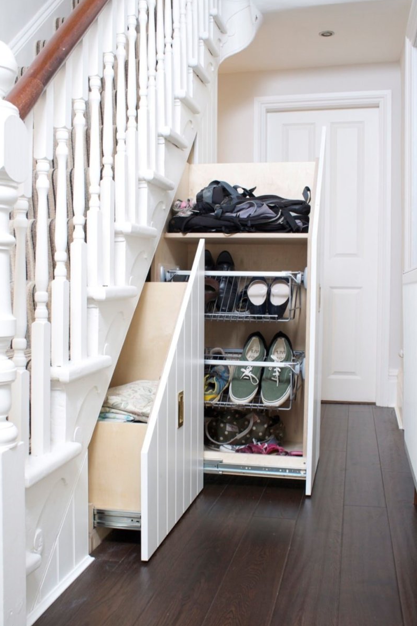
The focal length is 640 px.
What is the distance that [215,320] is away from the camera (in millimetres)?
2926

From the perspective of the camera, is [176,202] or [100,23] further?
[176,202]

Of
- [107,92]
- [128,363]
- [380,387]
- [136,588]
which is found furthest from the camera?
[380,387]

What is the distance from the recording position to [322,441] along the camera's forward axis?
3.21 metres

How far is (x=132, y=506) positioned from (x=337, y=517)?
738mm

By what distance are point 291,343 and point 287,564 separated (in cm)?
120

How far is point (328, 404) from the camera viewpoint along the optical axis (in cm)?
420

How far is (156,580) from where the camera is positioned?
65.9 inches

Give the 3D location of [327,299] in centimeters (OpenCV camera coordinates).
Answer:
(78, -9, 422)

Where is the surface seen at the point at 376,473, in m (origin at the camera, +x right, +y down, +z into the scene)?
(0.70, 0.67, 2.66)

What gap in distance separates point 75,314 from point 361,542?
1112mm

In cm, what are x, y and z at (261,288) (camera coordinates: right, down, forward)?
(21, -10, 257)

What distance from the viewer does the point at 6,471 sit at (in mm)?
1234

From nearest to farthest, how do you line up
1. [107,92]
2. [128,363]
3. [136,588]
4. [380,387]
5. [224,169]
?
1. [136,588]
2. [107,92]
3. [128,363]
4. [224,169]
5. [380,387]

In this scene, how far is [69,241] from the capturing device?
2.07 metres

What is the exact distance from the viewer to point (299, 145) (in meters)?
4.35

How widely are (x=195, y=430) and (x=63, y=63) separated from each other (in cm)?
132

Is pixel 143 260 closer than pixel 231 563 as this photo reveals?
No

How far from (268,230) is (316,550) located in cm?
123

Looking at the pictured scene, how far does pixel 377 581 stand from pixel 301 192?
5.65 feet

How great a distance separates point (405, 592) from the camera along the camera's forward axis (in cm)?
163

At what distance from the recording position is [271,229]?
2.55 m

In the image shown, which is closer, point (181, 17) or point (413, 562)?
point (413, 562)
